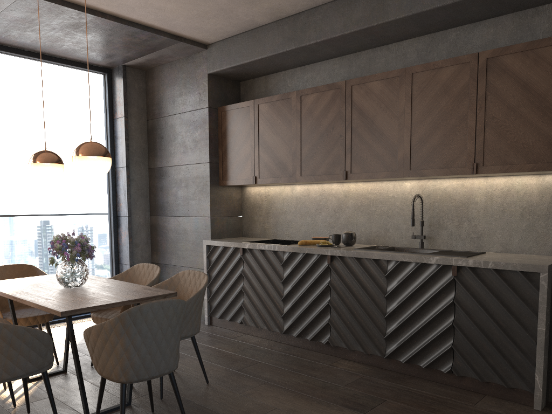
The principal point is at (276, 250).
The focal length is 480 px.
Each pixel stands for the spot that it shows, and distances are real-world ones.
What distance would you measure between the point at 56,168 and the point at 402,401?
2964 millimetres

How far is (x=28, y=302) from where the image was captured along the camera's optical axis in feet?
9.47

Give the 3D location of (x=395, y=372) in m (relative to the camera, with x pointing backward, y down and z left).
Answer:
(-3.81, 0.97, -0.96)

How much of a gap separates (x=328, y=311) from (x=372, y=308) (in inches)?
18.0

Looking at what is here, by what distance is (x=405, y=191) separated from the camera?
424cm

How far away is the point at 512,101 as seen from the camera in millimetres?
3284

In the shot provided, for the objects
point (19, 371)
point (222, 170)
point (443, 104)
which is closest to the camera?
point (19, 371)

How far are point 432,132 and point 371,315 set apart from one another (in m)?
1.53

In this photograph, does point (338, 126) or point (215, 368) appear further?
point (338, 126)

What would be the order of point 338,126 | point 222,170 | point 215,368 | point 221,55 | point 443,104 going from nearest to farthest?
point 443,104
point 215,368
point 338,126
point 221,55
point 222,170

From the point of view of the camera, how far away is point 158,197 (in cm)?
596

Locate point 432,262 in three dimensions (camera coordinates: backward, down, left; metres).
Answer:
(-3.50, 0.09, -1.15)

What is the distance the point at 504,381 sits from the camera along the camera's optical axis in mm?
3234

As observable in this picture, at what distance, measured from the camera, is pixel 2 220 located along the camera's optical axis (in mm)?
5079

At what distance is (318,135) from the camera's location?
14.5 feet

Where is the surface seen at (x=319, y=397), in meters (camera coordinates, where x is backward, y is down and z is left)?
(-3.33, 1.02, -0.30)

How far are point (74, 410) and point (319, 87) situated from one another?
3304 mm

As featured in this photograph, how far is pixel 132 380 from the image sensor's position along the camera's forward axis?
8.38 ft

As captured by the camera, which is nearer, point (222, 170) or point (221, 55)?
point (221, 55)

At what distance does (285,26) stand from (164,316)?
310 cm

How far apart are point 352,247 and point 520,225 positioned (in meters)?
1.36

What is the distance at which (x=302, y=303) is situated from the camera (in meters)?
4.41
